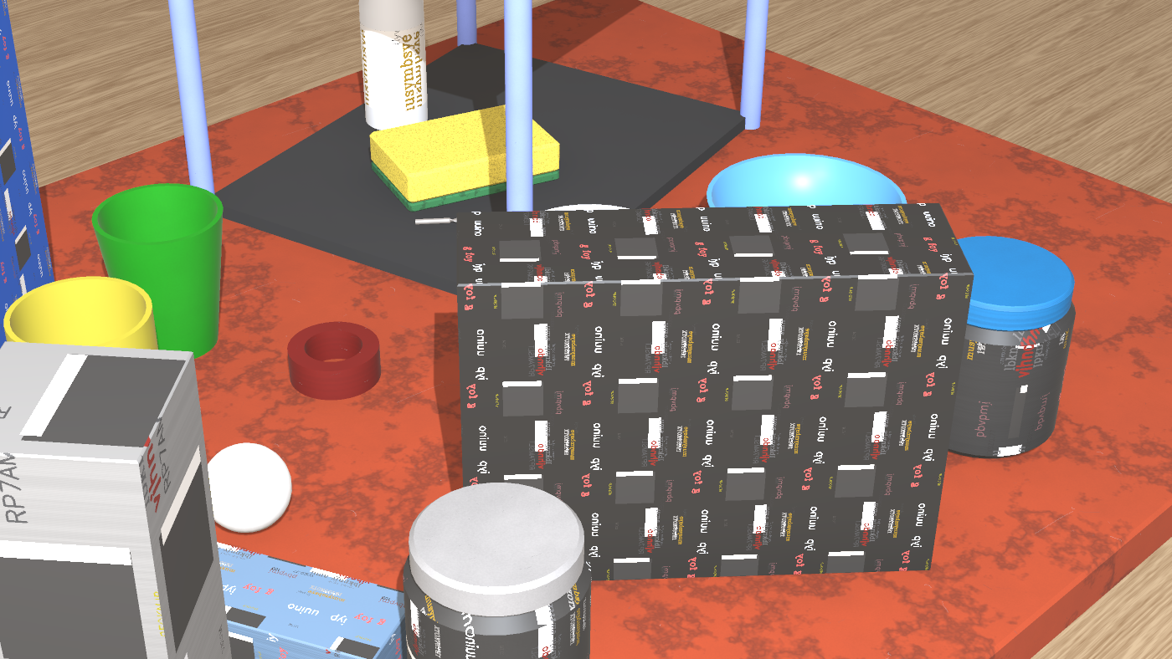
The direct distance between the ball at pixel [249, 487] and the jar at pixel [497, 577] works out to 21.1 centimetres.
Along the camera's viewing axis, the ball at pixel [249, 487] is 85.6 centimetres out.
The depth of the cup at pixel [171, 263] is 96.5 centimetres.
From the camera's viewpoint, the farther of the jar at pixel [497, 577] and the spot at [336, 341] is the spot at [336, 341].
The camera depth at the spot at [1077, 317] is 106.1 centimetres.
The spot at [754, 355] sits 79.0 centimetres from the camera.
The estimated depth of the spot at [14, 335] from the camera is 88.9 centimetres.
